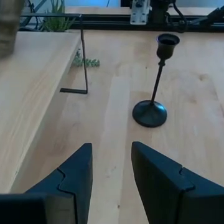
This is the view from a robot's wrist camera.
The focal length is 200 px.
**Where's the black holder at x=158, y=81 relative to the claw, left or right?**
Relative to the end effector, the black holder at x=158, y=81 falls on the right.

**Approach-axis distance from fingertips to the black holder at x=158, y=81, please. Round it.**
For the fingertips to be even with the black holder at x=158, y=81, the arm must advance 25cm.

